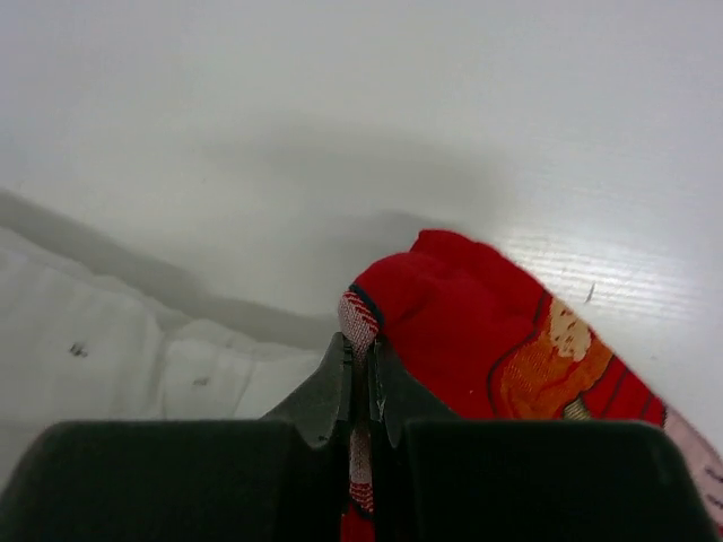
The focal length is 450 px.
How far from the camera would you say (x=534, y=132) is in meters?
0.289

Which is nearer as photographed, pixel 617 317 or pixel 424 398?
pixel 424 398

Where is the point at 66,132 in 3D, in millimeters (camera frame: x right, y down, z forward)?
(-239, -118, 357)

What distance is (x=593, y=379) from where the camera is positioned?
0.917 ft

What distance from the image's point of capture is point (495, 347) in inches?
9.83

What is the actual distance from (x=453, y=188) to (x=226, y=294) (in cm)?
18.5

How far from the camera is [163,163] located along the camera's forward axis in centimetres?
34.1

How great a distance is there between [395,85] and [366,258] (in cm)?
12.0

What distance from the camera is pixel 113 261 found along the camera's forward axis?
357 mm

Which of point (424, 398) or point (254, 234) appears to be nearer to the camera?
point (424, 398)

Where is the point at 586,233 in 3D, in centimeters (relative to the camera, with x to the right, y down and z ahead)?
(14.6, -3.0, 28.8)

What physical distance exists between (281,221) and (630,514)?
1.020 ft

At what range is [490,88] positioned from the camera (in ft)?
0.957

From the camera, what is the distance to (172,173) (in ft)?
1.116

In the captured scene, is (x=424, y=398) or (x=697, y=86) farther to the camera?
(x=697, y=86)

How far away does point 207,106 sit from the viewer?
330 millimetres

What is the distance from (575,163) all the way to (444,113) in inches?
3.60
